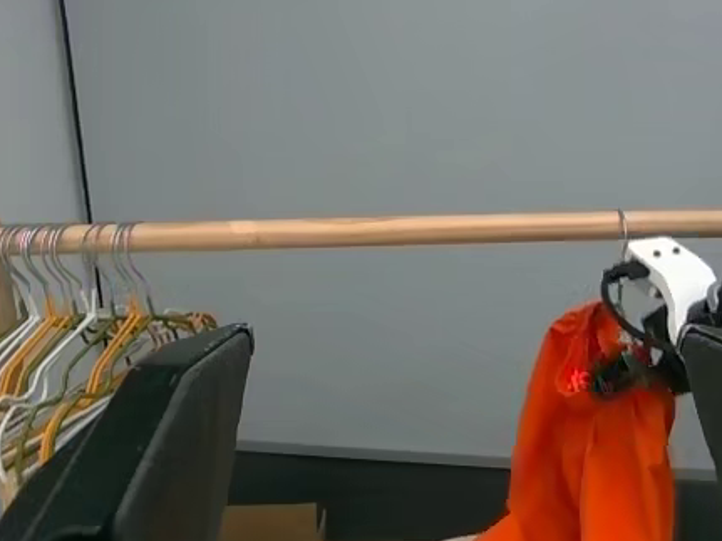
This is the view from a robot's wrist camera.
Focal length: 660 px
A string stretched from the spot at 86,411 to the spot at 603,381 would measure 40.3 centimeters.
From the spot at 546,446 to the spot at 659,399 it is 10.3 centimeters.
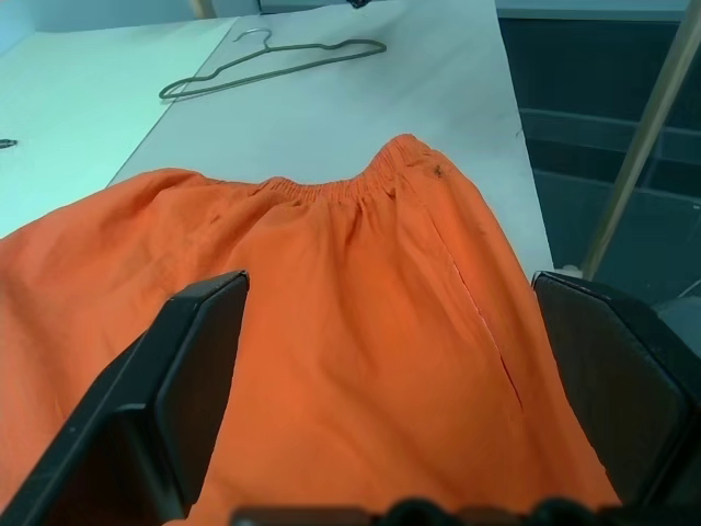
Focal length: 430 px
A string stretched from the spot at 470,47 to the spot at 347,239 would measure 34.3 centimeters.
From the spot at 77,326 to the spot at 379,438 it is 19.5 centimeters.
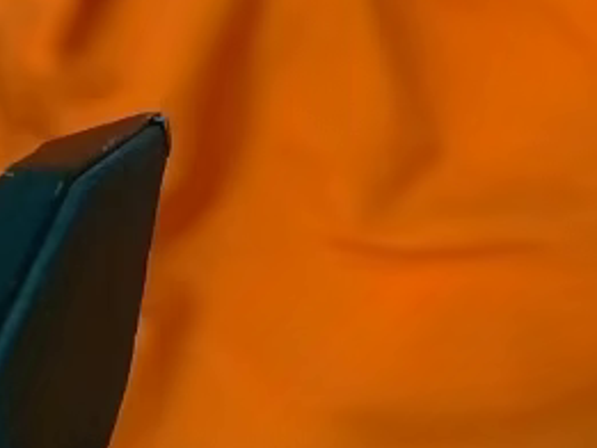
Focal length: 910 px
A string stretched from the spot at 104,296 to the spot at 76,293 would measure 0.7 centimeters.
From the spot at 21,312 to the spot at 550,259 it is 18.3 centimeters.
